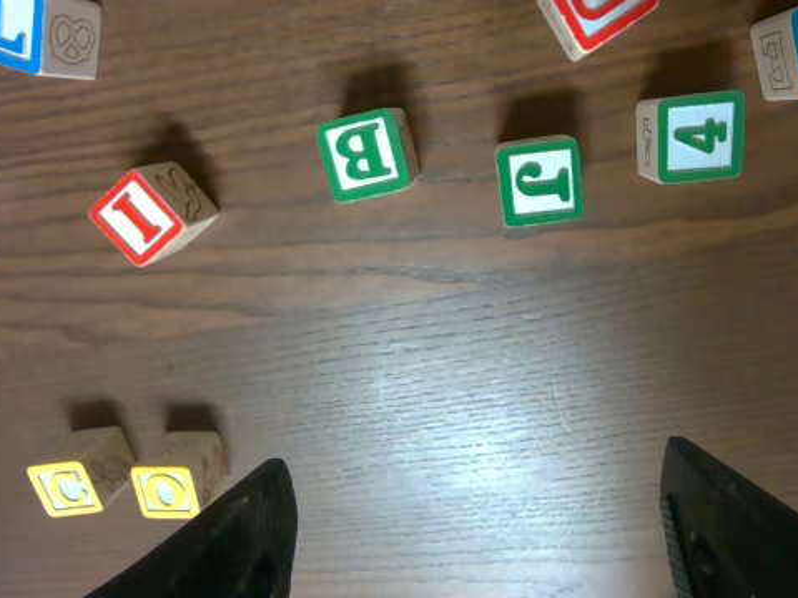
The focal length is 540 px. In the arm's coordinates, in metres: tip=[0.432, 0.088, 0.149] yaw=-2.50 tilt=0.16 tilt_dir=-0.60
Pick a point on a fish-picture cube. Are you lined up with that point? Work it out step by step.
Fish-picture cube: at (690, 125)
Where the gripper would land: (482, 280)
Offset right in the image ≈ 0.075 m
Offset up in the image ≈ 0.067 m
Image right, in the arm's axes = (cos(yaw), sin(yaw)) = (cos(-2.50), sin(-2.50)) = (-0.801, -0.598)
Image up, in the arm's axes = (-sin(yaw), cos(yaw)) = (0.598, -0.801)
Move = offset right × image right + offset up × image up = 0.075 × (-0.801, -0.598) + 0.067 × (0.598, -0.801) = (-0.020, -0.099) m
Goal = tip + move = (0.432, 0.088) + (-0.020, -0.099) = (0.412, -0.011) m
Length of the move = √((-0.020)² + (-0.099)²) = 0.101 m
Lined up (within 0.02 m)? 0.101 ≥ 0.02, so no
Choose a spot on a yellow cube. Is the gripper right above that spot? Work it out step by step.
Yellow cube: at (77, 482)
Where the gripper would land: (482, 280)
Offset right in the image ≈ -0.193 m
Offset up in the image ≈ -0.098 m
Image right, in the arm's axes = (cos(yaw), sin(yaw)) = (cos(-2.50), sin(-2.50)) = (-0.801, -0.598)
Image up, in the arm's axes = (-sin(yaw), cos(yaw)) = (0.598, -0.801)
Move = offset right × image right + offset up × image up = -0.193 × (-0.801, -0.598) + (-0.098) × (0.598, -0.801) = (0.096, 0.194) m
Goal = tip + move = (0.432, 0.088) + (0.096, 0.194) = (0.528, 0.282) m
Length of the move = √(0.096² + 0.194²) = 0.216 m
Lined up (within 0.02 m)? 0.216 ≥ 0.02, so no
